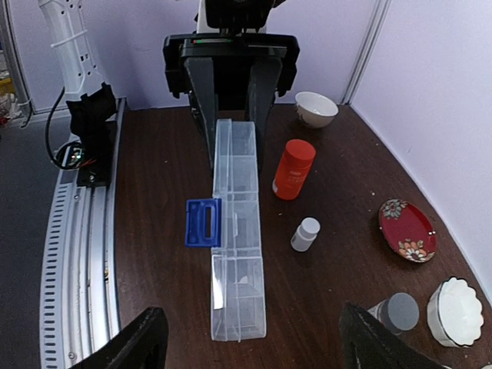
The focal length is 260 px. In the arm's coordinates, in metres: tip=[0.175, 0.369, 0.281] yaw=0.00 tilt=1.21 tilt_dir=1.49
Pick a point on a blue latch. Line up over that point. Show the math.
Blue latch: pixel (204, 213)
Going straight down, the gripper lands at: (241, 337)
Gap right in the picture ≈ -0.025 m
Gap up in the picture ≈ 0.055 m
Picture right, in the arm's axes = (cos(yaw), sin(yaw)) = (cos(0.00), sin(0.00)) = (1.000, 0.000)
Picture up, in the arm's axes = (-sin(yaw), cos(yaw)) = (0.000, 1.000)
Move = gap right · picture right + gap up · picture up = -0.025 · (1.000, 0.000) + 0.055 · (0.000, 1.000) = (-0.025, 0.055) m
Target = tip + move = (0.175, 0.369) + (-0.025, 0.055) = (0.150, 0.424) m
Distance to move = √((-0.025)² + 0.055²) = 0.060 m
Already lined up (within 0.02 m)? 0.060 ≥ 0.02, so no
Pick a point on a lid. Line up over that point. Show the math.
Lid: pixel (300, 153)
Going straight down, the gripper lands at: (241, 337)
Gap right in the picture ≈ 0.109 m
Gap up in the picture ≈ 0.304 m
Picture right, in the arm's axes = (cos(yaw), sin(yaw)) = (cos(0.00), sin(0.00)) = (1.000, 0.000)
Picture up, in the arm's axes = (-sin(yaw), cos(yaw)) = (0.000, 1.000)
Move = gap right · picture right + gap up · picture up = 0.109 · (1.000, 0.000) + 0.304 · (0.000, 1.000) = (0.109, 0.304) m
Target = tip + move = (0.175, 0.369) + (0.109, 0.304) = (0.284, 0.673) m
Distance to move = √(0.109² + 0.304²) = 0.323 m
Already lined up (within 0.02 m)? 0.323 ≥ 0.02, so no
